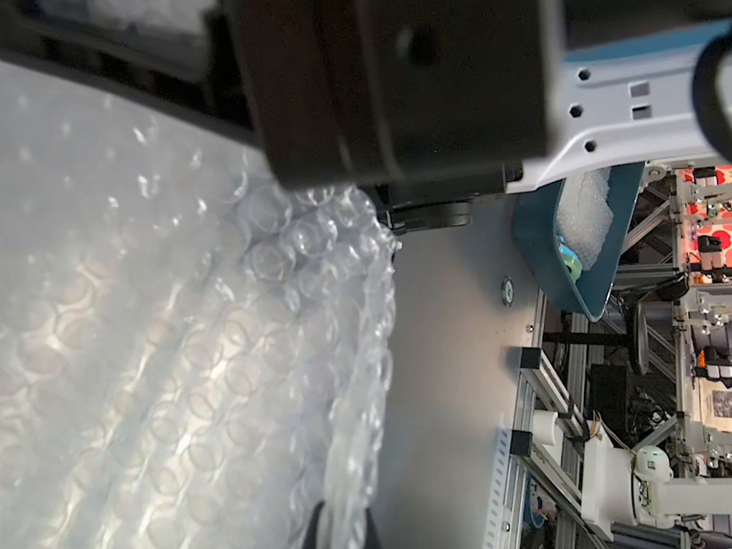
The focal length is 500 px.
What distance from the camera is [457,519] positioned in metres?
0.537

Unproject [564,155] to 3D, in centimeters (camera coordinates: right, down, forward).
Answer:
(10.5, -6.0, 26.7)

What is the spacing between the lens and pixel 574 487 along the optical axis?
2.670 ft

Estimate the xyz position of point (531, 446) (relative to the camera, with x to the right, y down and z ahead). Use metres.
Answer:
(0.212, 0.206, 0.666)

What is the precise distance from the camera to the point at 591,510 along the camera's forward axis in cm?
82.6

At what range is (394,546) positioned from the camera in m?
0.439

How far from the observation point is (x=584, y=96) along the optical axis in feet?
0.838

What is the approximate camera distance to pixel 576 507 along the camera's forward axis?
815mm

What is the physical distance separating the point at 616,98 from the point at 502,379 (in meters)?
0.459

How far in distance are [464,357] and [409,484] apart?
0.504 feet

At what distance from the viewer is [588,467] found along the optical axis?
2.730 ft

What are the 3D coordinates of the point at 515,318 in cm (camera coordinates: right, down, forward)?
(20.4, 5.5, 69.9)

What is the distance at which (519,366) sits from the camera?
704mm

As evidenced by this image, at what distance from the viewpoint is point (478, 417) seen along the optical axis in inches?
23.25
